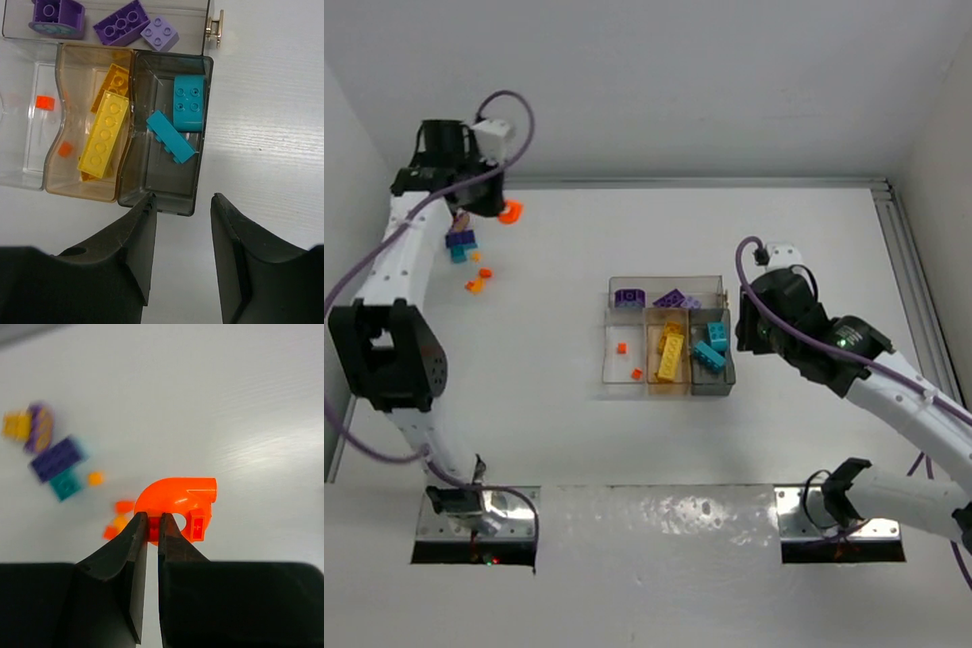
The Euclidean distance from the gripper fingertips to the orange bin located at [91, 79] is 10.3 inches.
